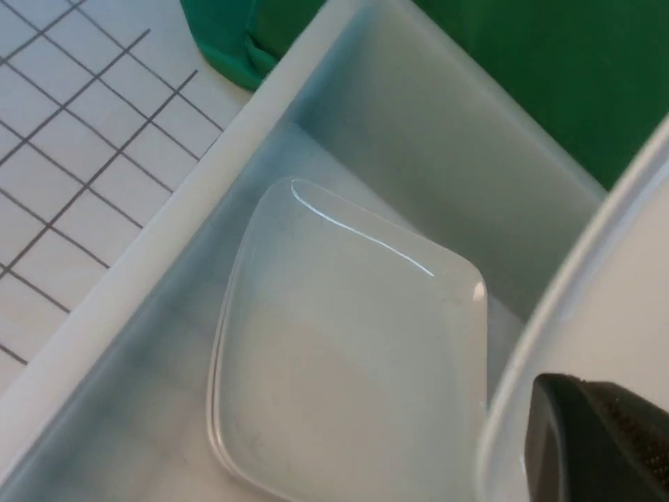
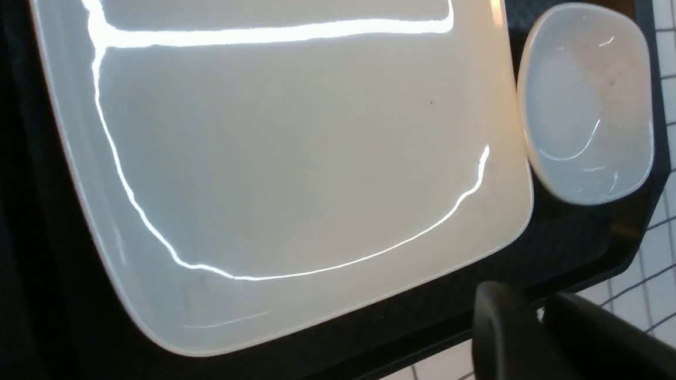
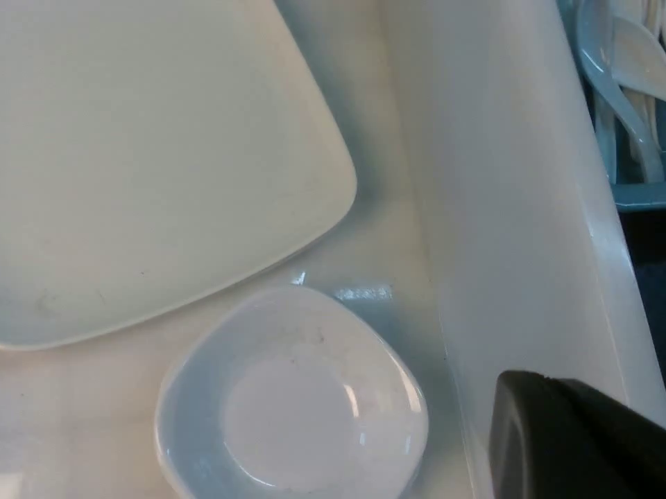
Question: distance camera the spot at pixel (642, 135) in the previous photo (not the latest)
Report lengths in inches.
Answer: It's roughly 14.1 inches from the lens.

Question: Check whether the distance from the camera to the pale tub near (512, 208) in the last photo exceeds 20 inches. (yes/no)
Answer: No.

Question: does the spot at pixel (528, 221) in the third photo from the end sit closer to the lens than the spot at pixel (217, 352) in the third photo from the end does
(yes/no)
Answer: No.

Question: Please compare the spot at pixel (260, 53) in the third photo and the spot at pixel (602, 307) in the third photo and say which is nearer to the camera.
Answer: Closer: the spot at pixel (602, 307) in the third photo

